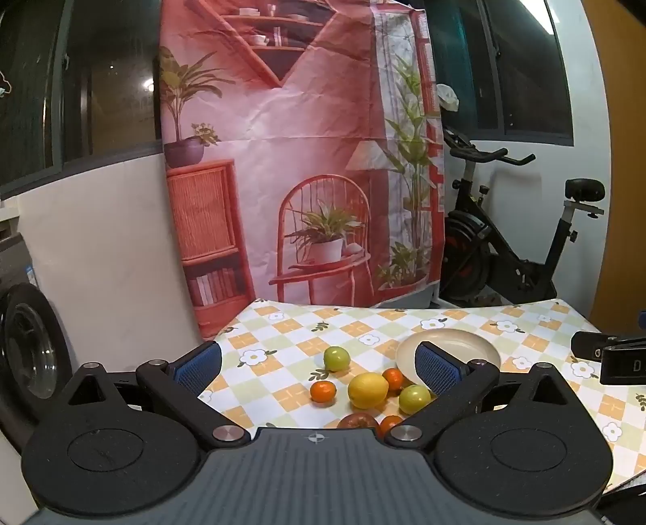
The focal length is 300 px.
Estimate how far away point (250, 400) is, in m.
0.463
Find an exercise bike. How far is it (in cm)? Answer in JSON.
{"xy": [469, 267], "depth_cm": 148.4}
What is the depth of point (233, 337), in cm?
65.5
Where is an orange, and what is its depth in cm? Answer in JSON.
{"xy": [324, 391], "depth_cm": 44.2}
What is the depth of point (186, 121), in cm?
76.9
